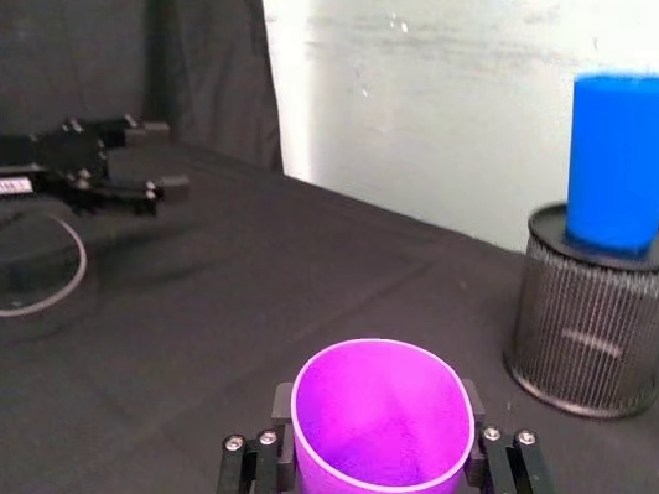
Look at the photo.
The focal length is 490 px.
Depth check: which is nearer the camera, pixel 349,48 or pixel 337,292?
pixel 337,292
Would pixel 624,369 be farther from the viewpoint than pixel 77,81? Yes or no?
No
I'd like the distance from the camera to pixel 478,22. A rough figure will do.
I'd say 28 in.
